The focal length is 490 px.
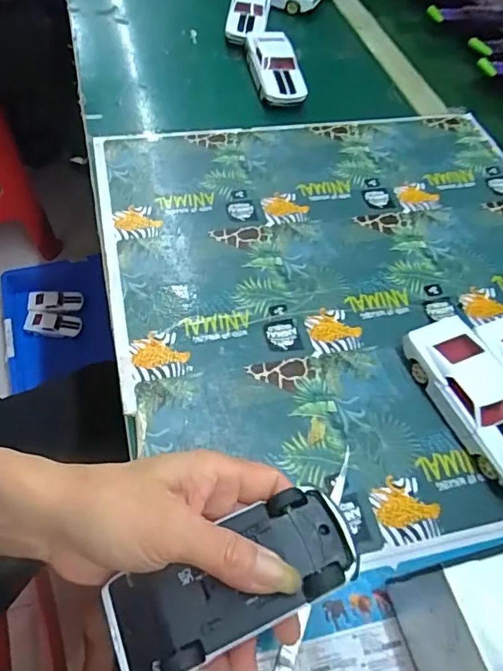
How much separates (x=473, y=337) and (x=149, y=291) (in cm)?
26.0

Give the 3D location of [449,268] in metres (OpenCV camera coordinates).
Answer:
(0.182, -0.065, 0.470)

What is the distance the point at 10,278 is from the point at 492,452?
46.34 inches

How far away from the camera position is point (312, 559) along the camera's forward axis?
0.268m

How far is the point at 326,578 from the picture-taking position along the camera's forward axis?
0.858 feet

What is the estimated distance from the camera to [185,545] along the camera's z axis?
0.239 metres

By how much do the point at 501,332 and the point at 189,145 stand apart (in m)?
0.352

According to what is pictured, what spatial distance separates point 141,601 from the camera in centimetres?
26.1

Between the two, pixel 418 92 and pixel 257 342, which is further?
pixel 418 92

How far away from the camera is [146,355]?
0.382 metres

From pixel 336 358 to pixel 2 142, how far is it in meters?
0.985

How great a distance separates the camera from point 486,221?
1.682 feet

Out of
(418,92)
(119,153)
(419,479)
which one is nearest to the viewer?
(419,479)

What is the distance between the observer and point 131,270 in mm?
420

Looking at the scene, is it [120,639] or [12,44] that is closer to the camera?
[120,639]

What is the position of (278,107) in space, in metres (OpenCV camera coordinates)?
(0.031, -0.270, 0.561)

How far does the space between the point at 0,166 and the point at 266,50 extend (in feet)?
2.492

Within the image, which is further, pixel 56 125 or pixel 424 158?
pixel 56 125

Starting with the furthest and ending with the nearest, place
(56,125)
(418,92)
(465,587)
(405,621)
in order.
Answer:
1. (56,125)
2. (418,92)
3. (405,621)
4. (465,587)

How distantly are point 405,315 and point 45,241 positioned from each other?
1.101m

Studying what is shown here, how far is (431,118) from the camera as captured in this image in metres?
0.586

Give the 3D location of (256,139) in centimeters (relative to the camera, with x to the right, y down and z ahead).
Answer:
(0.5, -22.1, 53.5)

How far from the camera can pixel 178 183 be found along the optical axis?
48.4cm
